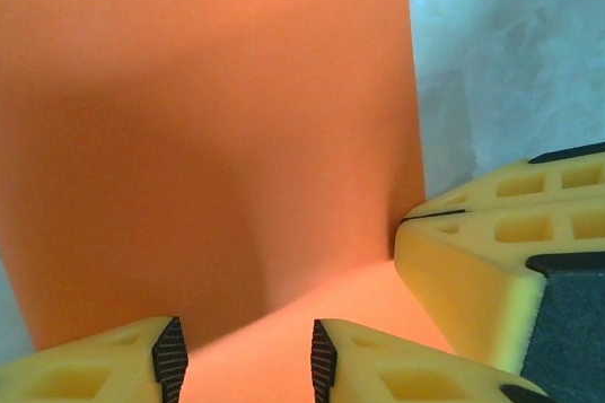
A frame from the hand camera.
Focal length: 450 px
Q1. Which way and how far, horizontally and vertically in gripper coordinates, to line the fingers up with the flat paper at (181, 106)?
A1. Left 12 mm / up 47 mm.

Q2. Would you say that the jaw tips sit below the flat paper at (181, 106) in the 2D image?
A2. Yes.

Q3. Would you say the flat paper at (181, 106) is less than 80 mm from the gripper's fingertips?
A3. Yes.

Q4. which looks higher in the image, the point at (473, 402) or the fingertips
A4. The fingertips.

